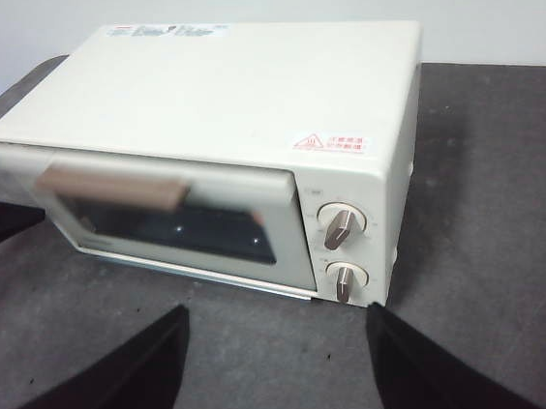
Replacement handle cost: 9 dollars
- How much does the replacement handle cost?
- 9 dollars
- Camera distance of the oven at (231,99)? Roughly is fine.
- Estimated at 14 inches.
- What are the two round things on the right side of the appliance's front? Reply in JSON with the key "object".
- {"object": "control knobs"}
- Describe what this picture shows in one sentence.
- A white toaster oven with a wooden-looking handle and two knobs sits on a dark grey surface, with blurry dark gripper fingers at the bottom edge.
